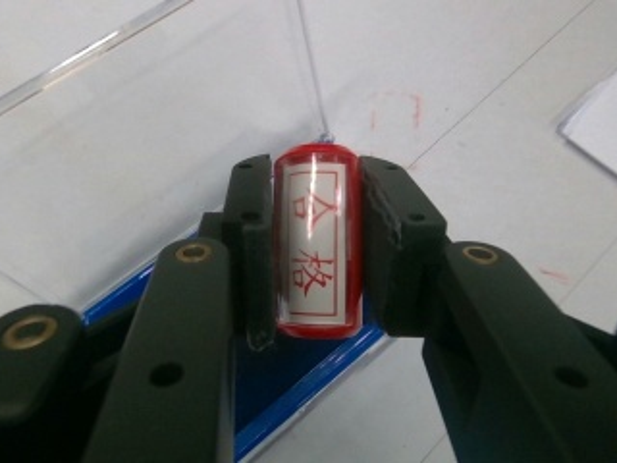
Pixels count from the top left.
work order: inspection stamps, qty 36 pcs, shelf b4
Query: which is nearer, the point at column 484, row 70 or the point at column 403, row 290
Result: the point at column 403, row 290
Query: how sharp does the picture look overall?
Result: a bit soft and grainy
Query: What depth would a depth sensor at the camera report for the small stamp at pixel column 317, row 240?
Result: 10.2 centimeters
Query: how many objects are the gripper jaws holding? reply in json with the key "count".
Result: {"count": 1}
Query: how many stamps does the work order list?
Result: 36 pcs
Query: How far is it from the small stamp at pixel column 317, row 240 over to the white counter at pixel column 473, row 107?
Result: 15.9 centimeters
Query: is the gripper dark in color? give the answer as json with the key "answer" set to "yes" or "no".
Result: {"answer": "yes"}
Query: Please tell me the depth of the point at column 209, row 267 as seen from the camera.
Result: 7.6 centimeters
